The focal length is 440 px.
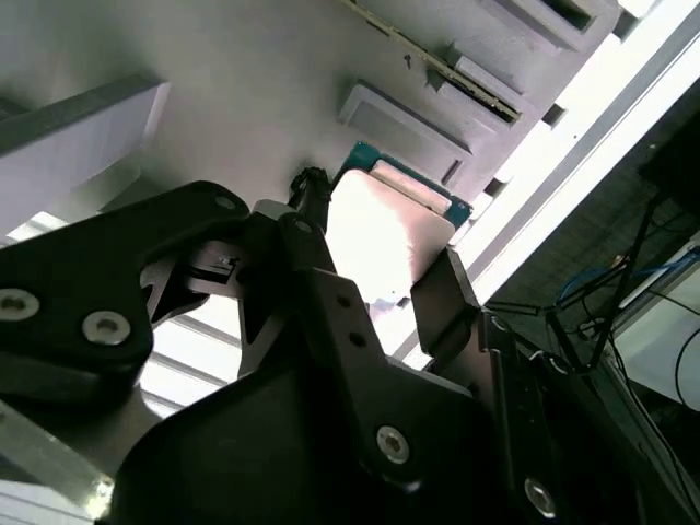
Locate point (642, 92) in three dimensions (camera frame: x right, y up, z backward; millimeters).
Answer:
(125, 71, -182)

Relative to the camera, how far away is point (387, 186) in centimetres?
13.8

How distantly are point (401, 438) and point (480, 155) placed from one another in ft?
0.50

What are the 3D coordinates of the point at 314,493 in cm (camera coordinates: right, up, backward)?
(-0.5, -3.3, -6.1)

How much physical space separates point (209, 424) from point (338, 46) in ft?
0.51

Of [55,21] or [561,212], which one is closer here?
[55,21]

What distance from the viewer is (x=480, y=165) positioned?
194 mm

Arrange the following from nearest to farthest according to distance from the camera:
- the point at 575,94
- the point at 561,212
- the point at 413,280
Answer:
the point at 413,280
the point at 575,94
the point at 561,212

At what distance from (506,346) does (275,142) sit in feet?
0.43

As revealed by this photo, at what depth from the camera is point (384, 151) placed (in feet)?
0.59

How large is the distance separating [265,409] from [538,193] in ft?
0.60

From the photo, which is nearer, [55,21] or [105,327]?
[105,327]

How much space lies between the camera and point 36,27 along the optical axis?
0.566 feet

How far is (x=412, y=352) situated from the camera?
0.27 metres

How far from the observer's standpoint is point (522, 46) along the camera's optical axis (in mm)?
167

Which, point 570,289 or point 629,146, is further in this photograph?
point 570,289

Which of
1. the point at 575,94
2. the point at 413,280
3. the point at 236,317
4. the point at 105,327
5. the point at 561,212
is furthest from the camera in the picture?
the point at 236,317

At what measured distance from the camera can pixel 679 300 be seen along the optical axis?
3.569 ft

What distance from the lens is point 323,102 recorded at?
0.18 meters

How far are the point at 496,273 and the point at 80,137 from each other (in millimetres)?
195

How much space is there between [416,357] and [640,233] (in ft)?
3.40

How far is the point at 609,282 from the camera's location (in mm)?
1127

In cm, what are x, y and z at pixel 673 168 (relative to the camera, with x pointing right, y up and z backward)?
(77.1, 21.4, -101.7)
